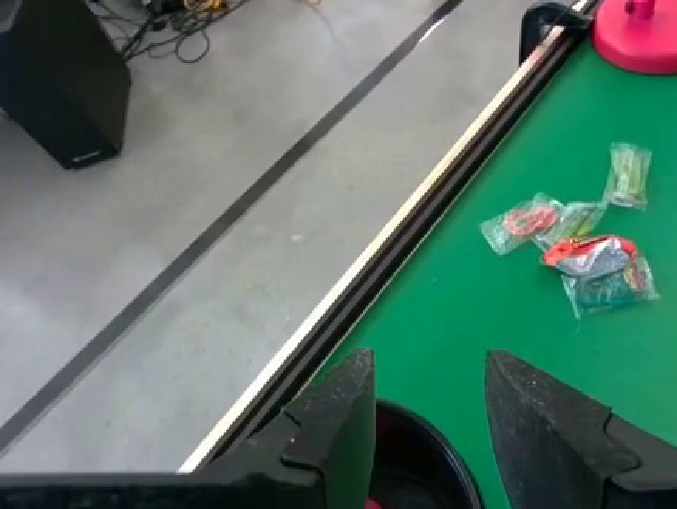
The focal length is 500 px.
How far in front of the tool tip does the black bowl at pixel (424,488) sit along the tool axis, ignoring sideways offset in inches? 7.4 inches.
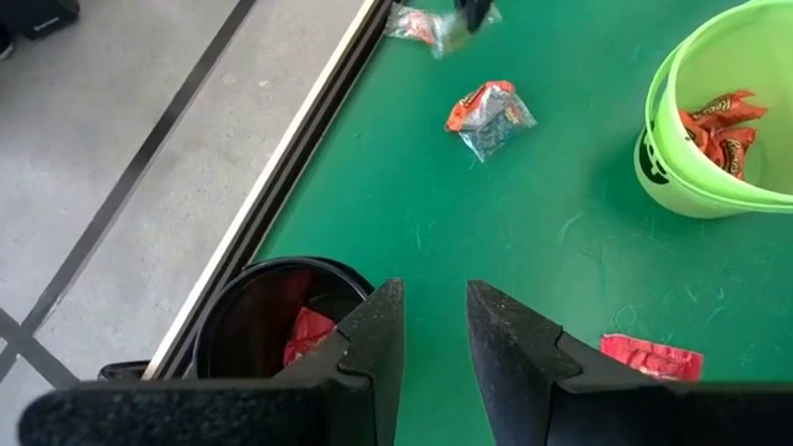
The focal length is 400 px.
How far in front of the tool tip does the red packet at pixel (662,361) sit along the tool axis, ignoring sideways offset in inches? 7.1 inches.
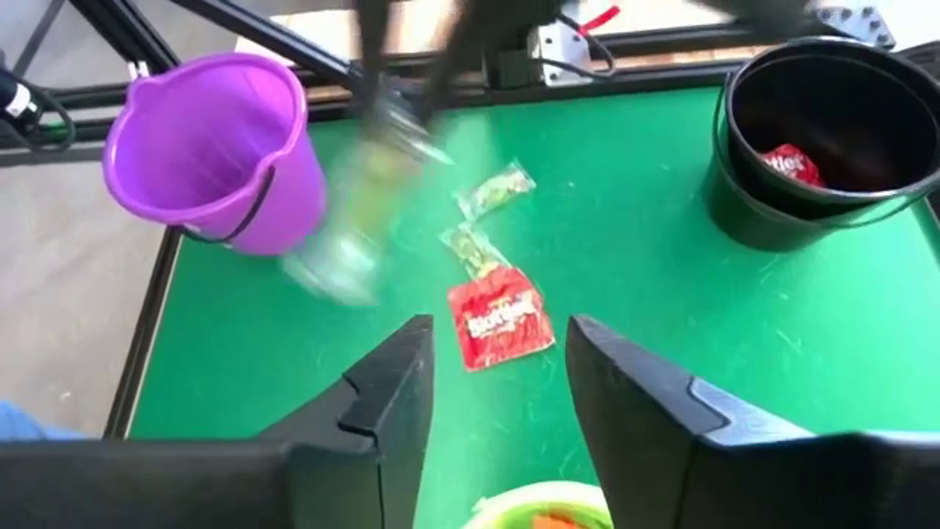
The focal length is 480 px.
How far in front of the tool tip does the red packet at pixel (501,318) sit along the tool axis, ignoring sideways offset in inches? 10.8 inches.
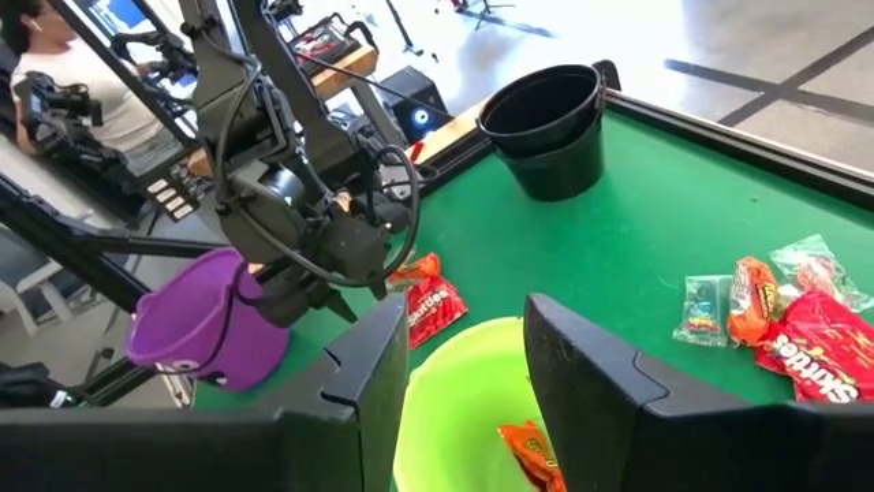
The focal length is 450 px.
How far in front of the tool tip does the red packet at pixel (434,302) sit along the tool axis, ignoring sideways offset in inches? 14.2 inches.
